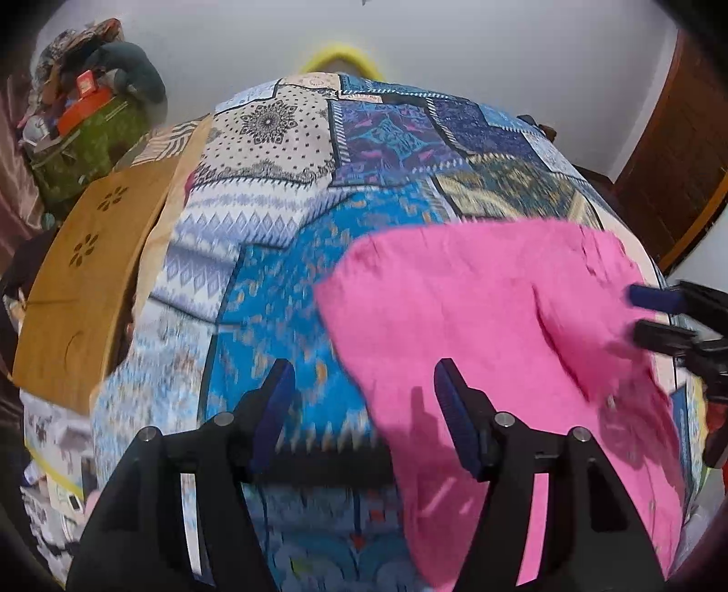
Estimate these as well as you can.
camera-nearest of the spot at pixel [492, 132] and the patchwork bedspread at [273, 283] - the patchwork bedspread at [273, 283]
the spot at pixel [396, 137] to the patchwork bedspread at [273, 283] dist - 12 inches
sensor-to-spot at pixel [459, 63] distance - 37 inches
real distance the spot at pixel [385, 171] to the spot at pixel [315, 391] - 12 inches
